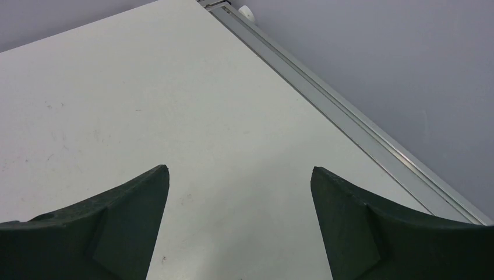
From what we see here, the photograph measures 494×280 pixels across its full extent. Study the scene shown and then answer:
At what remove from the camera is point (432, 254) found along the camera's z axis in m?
0.055

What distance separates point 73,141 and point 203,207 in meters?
0.179

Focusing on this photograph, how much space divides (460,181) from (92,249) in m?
0.334

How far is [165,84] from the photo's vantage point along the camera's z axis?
1.113 ft

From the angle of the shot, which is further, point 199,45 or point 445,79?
point 199,45

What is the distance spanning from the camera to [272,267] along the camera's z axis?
0.683ft

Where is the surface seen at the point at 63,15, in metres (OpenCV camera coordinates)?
(-0.303, -0.206, 0.416)

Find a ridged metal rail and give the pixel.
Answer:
[349, 122]

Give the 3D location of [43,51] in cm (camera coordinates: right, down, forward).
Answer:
(-31.8, -13.7, 39.3)

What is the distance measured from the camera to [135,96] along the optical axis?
32.9cm

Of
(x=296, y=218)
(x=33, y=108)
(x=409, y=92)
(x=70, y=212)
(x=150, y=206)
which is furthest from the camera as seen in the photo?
(x=33, y=108)

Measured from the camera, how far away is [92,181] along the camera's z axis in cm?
26.0

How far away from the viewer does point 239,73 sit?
0.347 m

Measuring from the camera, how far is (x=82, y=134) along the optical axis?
0.296 m

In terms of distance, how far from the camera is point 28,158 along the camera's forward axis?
27.9 centimetres

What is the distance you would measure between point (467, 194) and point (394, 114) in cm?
11.0

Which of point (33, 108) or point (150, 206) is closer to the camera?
point (150, 206)

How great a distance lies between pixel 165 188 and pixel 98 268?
0.065 m
